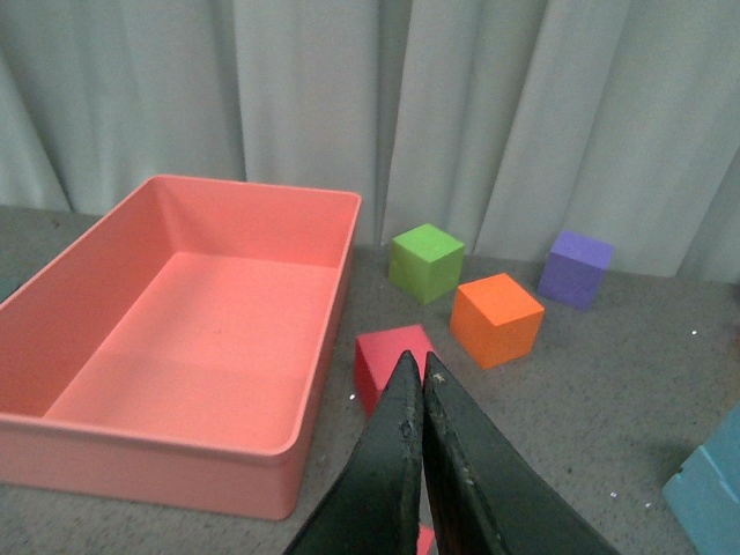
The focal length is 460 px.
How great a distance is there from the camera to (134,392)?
1.325 ft

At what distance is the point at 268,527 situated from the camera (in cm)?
31.8

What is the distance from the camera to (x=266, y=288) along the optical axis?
1.756 feet

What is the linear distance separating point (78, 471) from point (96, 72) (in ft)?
1.558

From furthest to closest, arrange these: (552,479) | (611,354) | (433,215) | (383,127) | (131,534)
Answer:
(433,215) > (383,127) > (611,354) > (552,479) > (131,534)

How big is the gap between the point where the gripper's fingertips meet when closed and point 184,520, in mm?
296

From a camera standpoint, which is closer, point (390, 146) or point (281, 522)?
point (281, 522)

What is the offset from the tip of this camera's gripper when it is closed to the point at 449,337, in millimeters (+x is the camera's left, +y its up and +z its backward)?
(-74, -38, -389)

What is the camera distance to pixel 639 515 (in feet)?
1.122

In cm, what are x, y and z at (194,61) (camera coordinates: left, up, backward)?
(19.7, 25.0, -51.6)

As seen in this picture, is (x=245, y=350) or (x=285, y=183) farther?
(x=285, y=183)

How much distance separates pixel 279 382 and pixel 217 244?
0.228m

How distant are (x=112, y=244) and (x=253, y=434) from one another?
24.1cm

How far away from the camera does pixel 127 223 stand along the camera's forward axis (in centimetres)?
47.7

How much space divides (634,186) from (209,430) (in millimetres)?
525

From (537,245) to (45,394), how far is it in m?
0.546

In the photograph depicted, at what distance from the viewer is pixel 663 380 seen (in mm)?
456

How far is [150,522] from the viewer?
0.316m

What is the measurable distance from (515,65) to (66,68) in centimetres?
52.7

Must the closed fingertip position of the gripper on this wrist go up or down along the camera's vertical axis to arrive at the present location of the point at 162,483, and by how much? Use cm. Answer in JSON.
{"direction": "down", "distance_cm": 11.1}

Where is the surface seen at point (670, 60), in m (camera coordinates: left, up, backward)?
(-0.302, 0.225, -0.460)

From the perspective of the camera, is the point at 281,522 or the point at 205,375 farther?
the point at 205,375

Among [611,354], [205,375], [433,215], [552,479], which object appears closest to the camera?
[552,479]

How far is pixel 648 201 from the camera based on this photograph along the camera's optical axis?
21.41 inches

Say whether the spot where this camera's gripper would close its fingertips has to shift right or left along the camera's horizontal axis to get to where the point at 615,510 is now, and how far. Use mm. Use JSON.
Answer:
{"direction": "right", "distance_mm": 175}

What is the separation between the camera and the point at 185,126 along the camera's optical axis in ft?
1.830

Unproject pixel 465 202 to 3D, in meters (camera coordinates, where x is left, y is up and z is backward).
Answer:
(-0.122, 0.103, -0.585)
